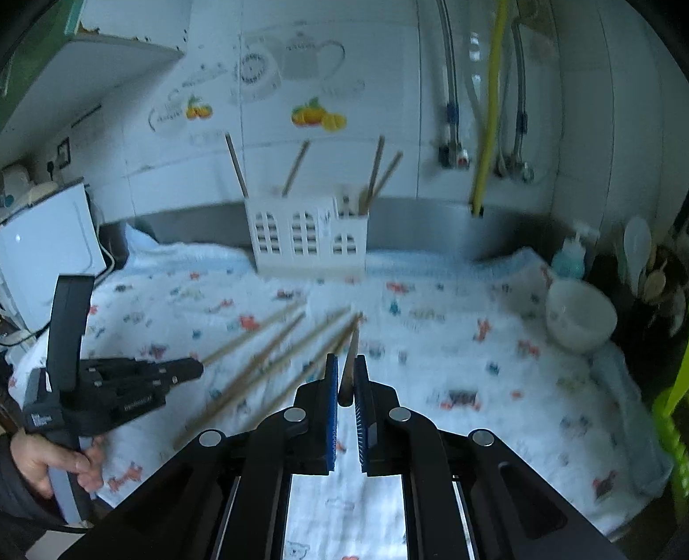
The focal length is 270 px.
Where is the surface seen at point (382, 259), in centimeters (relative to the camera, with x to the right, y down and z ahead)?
(7.0, -3.9, 50.1)

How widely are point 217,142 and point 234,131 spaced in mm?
44

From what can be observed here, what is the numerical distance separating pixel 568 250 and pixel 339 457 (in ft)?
1.53

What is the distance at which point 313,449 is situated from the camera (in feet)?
0.22

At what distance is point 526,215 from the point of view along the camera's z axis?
1.534 feet

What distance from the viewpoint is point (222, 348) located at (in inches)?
12.07

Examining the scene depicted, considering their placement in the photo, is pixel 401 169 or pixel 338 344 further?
pixel 401 169

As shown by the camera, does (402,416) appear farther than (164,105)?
No

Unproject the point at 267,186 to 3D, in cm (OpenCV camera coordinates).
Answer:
(-15.0, -18.4, 49.4)

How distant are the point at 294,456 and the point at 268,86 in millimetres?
537

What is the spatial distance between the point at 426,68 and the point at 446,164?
0.19 meters

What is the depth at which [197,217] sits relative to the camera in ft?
1.67

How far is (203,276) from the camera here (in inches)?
18.29

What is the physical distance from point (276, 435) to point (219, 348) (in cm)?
27.9

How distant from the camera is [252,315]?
365 millimetres

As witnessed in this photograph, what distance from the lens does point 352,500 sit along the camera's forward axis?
0.523 ft

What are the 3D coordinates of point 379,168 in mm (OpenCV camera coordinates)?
(65, -206, 469)

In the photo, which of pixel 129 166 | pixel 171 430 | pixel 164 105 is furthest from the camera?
pixel 129 166

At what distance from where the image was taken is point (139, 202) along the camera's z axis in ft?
1.65

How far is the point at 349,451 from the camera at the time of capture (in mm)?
201

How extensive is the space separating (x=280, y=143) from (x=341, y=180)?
0.14m

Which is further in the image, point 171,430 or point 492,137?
point 492,137

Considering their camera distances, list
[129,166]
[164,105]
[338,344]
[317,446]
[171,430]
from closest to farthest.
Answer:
1. [317,446]
2. [171,430]
3. [338,344]
4. [164,105]
5. [129,166]
